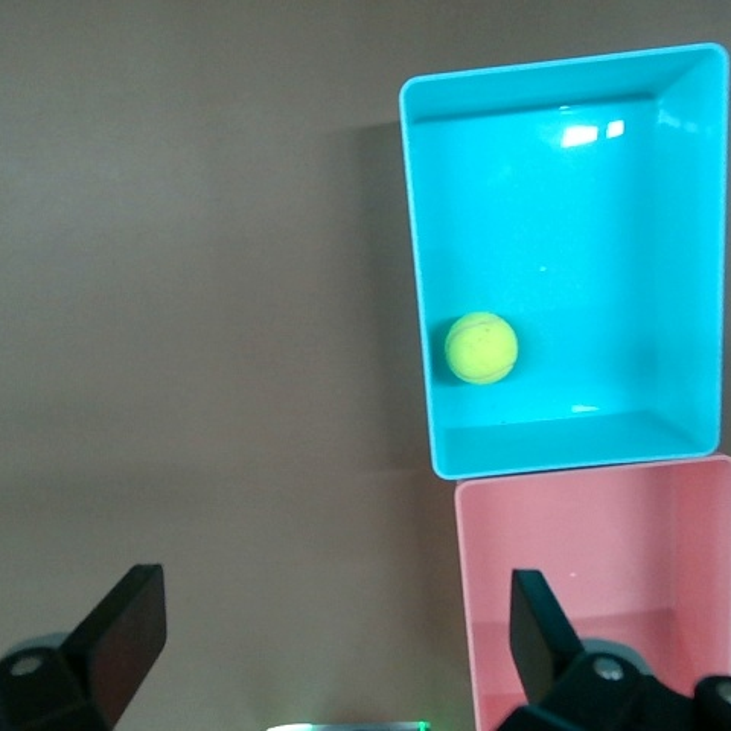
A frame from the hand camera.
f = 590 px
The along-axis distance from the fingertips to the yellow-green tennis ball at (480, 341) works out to 36.1cm.
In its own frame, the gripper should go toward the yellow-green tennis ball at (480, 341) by 10.1cm to the right and 4.1cm up.
